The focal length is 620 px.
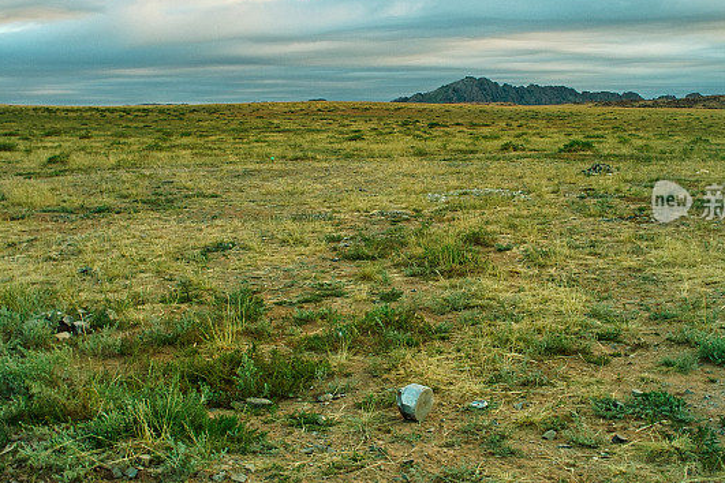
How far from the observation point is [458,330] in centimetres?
695

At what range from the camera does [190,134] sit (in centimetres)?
4555

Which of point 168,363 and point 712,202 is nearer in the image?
point 168,363

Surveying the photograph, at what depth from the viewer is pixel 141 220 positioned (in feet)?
45.5

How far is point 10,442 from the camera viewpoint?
15.9ft

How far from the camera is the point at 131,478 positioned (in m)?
4.38

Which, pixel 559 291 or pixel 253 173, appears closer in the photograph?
pixel 559 291

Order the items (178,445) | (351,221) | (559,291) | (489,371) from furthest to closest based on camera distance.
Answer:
(351,221), (559,291), (489,371), (178,445)

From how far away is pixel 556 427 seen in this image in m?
4.85

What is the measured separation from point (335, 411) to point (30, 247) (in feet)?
28.0

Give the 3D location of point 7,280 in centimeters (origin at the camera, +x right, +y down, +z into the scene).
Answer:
(-511, 54, 938)

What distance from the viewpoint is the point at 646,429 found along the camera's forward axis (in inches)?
186

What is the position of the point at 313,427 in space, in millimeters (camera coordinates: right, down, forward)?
(-376, 1459, 5001)

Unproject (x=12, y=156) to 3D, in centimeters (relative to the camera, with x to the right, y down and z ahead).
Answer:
(-1601, -398, 2945)

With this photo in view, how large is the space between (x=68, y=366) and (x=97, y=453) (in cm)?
145

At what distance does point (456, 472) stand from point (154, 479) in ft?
6.65

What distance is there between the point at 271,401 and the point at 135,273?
4982 mm

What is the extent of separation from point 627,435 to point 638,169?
760 inches

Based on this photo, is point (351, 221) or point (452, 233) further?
point (351, 221)

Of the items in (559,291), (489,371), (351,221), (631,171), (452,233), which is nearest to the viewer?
(489,371)

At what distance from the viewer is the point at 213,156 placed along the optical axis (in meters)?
29.5

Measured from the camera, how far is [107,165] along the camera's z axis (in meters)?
25.3

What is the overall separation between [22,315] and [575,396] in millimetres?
6182
